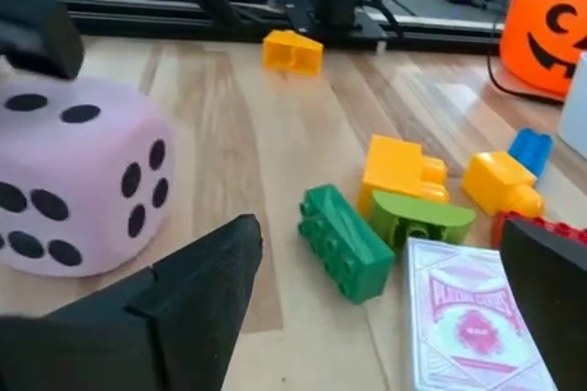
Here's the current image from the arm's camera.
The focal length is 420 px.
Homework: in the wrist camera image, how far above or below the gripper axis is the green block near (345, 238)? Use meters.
down 0.058 m
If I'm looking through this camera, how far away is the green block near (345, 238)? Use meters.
0.219 m
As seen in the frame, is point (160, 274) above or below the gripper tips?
below
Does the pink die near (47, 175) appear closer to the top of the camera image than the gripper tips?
yes
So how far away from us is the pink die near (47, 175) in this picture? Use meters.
0.173 m
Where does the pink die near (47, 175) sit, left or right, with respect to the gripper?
left
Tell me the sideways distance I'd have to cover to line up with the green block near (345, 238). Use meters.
left 0.009 m
